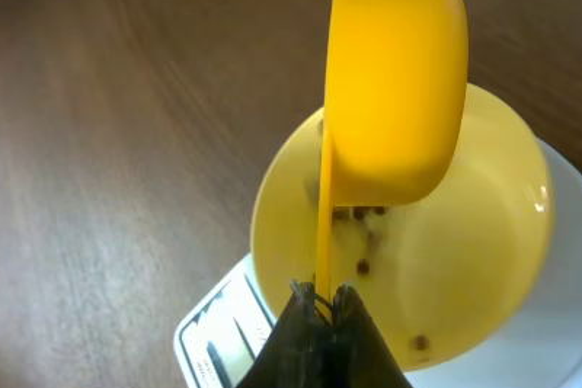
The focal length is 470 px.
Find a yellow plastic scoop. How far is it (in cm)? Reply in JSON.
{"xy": [399, 37], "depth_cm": 10.4}
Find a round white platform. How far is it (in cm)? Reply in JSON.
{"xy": [541, 359], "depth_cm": 17.5}
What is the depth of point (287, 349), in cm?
6.7
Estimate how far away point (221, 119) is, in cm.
37.7
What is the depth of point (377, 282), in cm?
21.2
